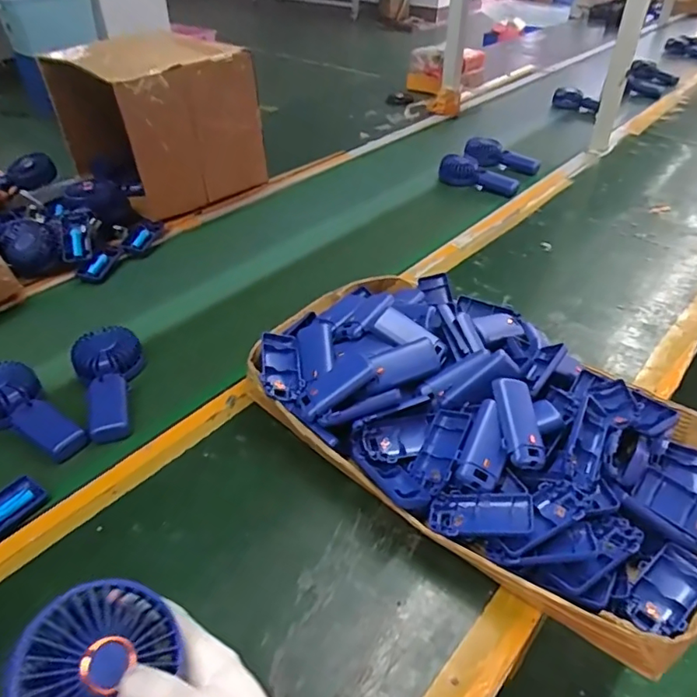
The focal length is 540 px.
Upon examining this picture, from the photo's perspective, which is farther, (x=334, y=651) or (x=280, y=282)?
(x=280, y=282)

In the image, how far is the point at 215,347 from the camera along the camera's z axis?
739 mm

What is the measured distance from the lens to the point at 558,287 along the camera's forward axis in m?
0.898

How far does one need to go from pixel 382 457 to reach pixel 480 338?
195mm

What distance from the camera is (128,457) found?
1.974 ft

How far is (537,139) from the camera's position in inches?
58.87

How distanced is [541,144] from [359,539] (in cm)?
129.1

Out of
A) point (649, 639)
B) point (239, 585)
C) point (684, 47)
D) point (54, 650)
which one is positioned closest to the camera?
point (54, 650)

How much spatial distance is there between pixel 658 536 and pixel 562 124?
137.6cm

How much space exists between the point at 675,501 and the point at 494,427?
19.6cm

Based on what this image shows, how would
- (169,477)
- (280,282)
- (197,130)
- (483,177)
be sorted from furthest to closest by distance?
(483,177) → (197,130) → (280,282) → (169,477)

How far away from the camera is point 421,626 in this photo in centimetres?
48.1

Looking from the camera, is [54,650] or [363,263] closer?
[54,650]

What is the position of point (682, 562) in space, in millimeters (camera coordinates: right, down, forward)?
(311, 199, 503)

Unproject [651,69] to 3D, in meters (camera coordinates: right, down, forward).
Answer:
(1.027, -0.945, 1.832)

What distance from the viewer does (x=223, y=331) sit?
766 millimetres

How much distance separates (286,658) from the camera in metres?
0.459

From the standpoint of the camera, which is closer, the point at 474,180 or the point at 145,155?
the point at 145,155

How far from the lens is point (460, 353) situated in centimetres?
63.3

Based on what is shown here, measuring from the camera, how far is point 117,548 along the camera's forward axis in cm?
52.2

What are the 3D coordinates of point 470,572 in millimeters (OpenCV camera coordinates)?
(117, 216, 521)

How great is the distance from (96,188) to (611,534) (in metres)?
0.974

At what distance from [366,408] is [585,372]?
293mm
